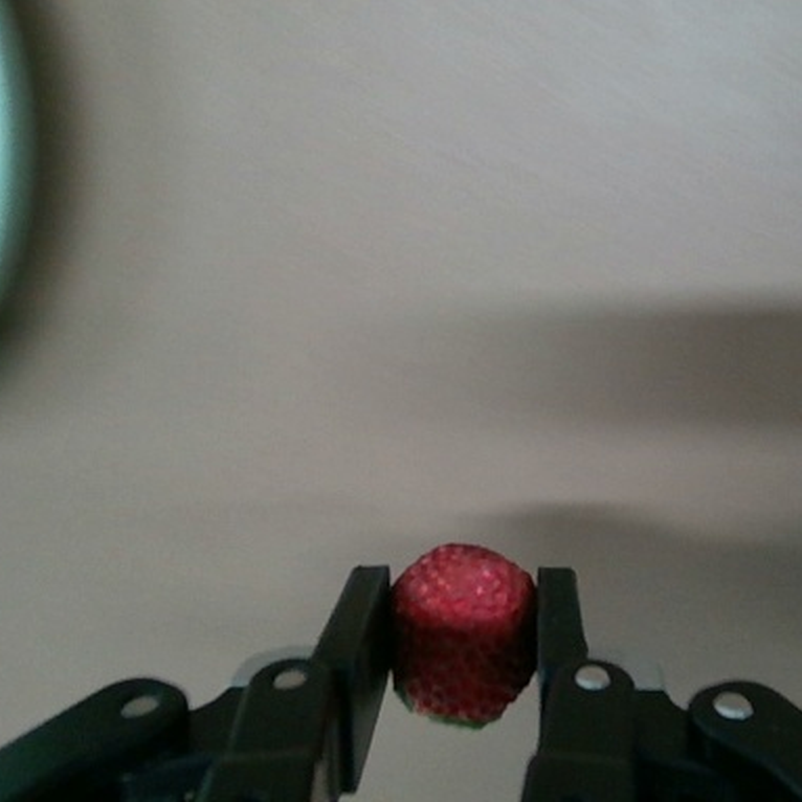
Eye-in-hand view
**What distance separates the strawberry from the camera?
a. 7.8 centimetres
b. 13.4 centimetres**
b. 13.4 centimetres

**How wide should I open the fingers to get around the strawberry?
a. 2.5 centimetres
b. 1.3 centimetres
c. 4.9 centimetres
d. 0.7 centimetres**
a. 2.5 centimetres

